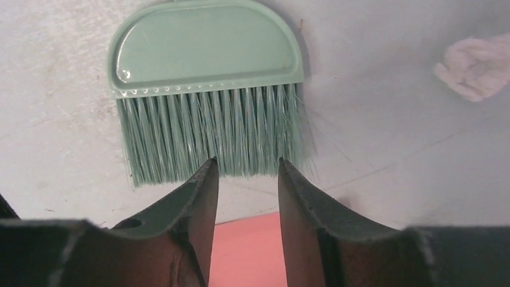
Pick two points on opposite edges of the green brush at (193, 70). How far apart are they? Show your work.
Physical size ≈ 12.2 cm
Opposite edges: (109, 78), (301, 62)
Size in pixels = √((301 − 109)² + (78 − 62)²) = 193 px
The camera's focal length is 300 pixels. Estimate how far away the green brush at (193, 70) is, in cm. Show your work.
Distance from the camera = focal length × physical size / size in pixels = 300 × 12.2 / 193 = 19.0 cm
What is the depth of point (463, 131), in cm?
21.2
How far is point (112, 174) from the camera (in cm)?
21.7
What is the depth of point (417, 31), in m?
0.184
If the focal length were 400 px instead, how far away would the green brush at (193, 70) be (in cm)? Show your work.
Distance from the camera = focal length × physical size / size in pixels = 400 × 12.2 / 193 = 25.3 cm
